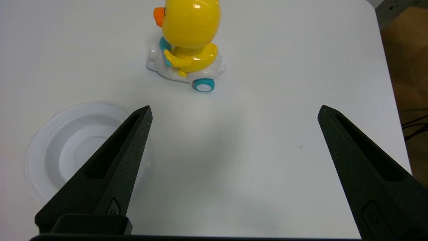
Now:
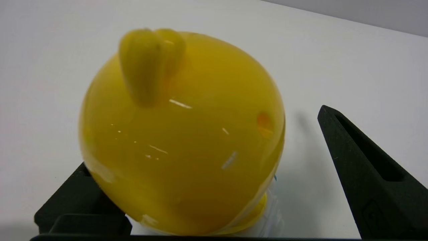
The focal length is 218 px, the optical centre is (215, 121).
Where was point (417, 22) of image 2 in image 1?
out of view
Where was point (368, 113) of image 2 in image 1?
[256, 23]
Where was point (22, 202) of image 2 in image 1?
[83, 97]
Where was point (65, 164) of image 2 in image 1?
[98, 74]
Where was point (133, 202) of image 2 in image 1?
[177, 41]
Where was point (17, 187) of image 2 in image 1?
[74, 91]
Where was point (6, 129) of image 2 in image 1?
[41, 63]
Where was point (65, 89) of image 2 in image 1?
[70, 33]
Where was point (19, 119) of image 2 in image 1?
[47, 56]
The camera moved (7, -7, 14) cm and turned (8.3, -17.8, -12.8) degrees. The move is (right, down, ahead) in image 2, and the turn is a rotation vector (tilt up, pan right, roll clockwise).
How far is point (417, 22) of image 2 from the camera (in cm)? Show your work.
Same point in image 1: out of view, so can't triangulate
Estimated depth ≈ 20.0 cm
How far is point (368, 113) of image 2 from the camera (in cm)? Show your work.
Same point in image 1: (256, 23)
Lens distortion: small
With the camera's turn undone = (256, 23) rotated by (-8.3, 17.8, 12.8) degrees = (348, 69)
Shift in y = 69 − 113 = -44 px
Pixels from centre = 69 − 121 = -52 px
Depth = (focal length × move down − pixels from centre × move ahead) / shift = (218 × (-7) − (-52) × 14) / (-44) = (-1526 − (-728)) / (-44) = -798 / (-44) = 18.1 cm
